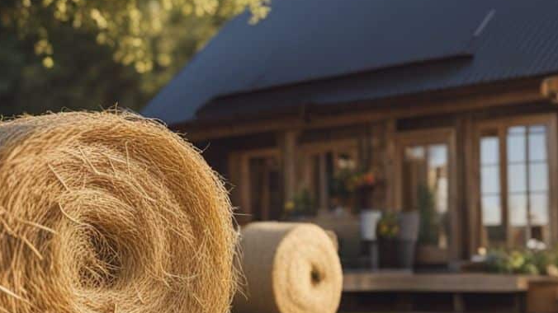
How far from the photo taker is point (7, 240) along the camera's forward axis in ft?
24.0

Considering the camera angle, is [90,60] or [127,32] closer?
[127,32]

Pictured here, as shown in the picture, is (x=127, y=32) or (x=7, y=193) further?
(x=127, y=32)

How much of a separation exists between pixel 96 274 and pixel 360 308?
899cm

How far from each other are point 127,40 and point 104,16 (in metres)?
1.05

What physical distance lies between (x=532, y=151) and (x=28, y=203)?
10.5m

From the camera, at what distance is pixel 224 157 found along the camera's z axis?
22.1 metres

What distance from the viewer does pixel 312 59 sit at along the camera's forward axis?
810 inches

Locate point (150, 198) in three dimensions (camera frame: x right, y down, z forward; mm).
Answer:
(-827, 269, 8281)

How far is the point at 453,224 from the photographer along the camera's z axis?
17.4 metres

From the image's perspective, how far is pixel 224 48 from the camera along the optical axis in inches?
957

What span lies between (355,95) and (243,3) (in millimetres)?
2238

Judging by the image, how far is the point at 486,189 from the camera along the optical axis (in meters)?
17.3

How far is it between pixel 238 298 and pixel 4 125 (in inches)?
241

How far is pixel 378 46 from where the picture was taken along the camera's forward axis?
63.9ft

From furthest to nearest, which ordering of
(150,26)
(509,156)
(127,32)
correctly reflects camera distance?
(150,26) > (127,32) > (509,156)

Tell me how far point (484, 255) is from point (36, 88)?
18.7 metres

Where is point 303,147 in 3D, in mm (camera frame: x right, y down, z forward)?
(386, -137, 20077)

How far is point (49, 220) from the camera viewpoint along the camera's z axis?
24.9 feet

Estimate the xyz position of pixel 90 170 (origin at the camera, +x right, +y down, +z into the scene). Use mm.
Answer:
(-1151, 83, 7872)

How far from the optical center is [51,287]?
295 inches

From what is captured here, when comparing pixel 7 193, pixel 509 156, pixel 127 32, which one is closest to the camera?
pixel 7 193

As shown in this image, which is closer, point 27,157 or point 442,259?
point 27,157
